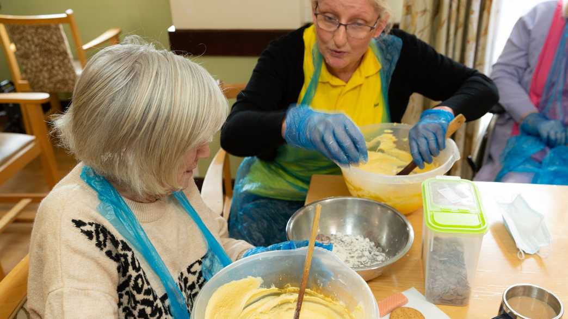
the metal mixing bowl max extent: 25 centimeters
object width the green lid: 11 centimeters
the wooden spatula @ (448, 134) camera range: 155 centimeters
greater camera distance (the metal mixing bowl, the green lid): the metal mixing bowl
